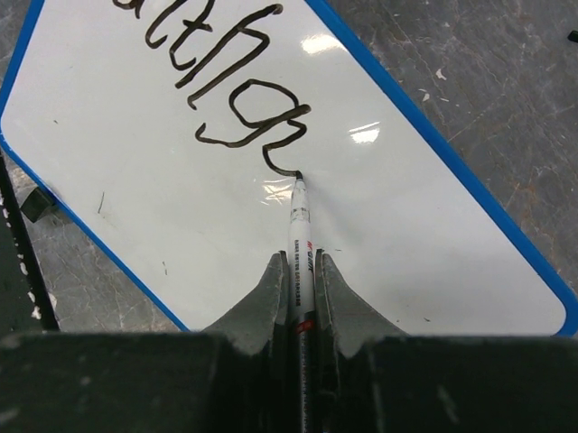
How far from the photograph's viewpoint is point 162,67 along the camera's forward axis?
19.5 centimetres

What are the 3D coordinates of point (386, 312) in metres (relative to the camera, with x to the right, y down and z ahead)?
(0.052, 0.051, 0.204)

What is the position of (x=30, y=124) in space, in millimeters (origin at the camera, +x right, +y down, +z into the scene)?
(-157, -56, 245)

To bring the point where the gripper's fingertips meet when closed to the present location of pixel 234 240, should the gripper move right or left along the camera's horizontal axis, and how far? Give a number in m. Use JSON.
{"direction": "left", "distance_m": 0.037}

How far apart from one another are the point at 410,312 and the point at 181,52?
0.562ft

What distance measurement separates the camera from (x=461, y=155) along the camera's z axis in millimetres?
335

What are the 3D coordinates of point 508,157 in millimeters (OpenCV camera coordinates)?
(199, -54, 342)

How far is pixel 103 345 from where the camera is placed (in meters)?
0.034

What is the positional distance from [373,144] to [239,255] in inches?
3.99

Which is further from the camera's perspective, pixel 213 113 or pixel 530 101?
pixel 530 101

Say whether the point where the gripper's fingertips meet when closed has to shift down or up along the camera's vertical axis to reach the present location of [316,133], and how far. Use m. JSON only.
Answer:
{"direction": "up", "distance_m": 0.055}

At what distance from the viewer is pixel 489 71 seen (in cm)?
34.3

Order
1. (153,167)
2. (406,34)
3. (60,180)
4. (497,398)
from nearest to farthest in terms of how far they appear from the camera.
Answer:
1. (497,398)
2. (153,167)
3. (60,180)
4. (406,34)

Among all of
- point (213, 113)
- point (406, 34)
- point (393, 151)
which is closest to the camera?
point (393, 151)

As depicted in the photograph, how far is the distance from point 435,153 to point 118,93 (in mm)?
164

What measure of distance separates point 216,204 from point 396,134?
104mm

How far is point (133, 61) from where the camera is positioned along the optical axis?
0.200 m

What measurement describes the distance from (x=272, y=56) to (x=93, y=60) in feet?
0.335

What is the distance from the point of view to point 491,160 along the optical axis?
340 mm

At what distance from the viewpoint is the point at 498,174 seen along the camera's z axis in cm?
34.0

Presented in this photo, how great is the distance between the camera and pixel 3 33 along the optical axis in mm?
291

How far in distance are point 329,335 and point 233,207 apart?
14.8 cm

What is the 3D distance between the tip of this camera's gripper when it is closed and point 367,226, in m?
0.051

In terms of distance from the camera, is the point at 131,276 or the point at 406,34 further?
the point at 406,34

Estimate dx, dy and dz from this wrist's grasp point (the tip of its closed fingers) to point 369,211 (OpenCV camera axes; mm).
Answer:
(32, -20, 35)

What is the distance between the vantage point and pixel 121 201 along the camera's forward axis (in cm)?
24.4
